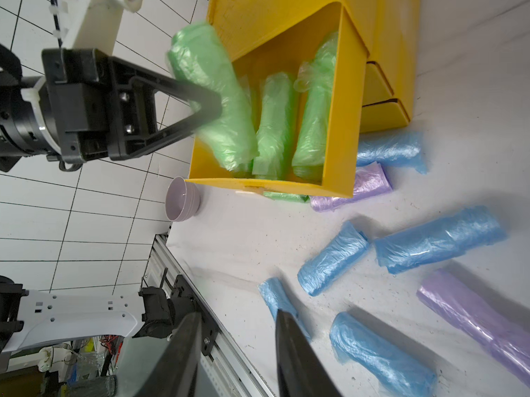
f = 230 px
<question>if the hand moves 50 millimetres straight ahead, does it still fall short of the green roll at 197,55
(yes/no)</question>
<answer>Yes</answer>
<question>How far is the green roll at 197,55 displaced vertically from the end effector's aim, in the end effector frame, in mm?</question>
<answer>Go 96 millimetres up.</answer>
<question>How far forward is the light blue crinkly plastic roll at 440,240, measured from the fingertips along where the gripper points, in mm?</question>
<answer>Around 136 millimetres to go.</answer>
<question>so is the green roll at 197,55 left of the tool tip or what
(yes/no)</question>
<answer>Yes</answer>
<question>Must the end effector translate rightward to align with the light blue crinkly plastic roll at 440,240? (yes/no)</question>
<answer>Yes</answer>
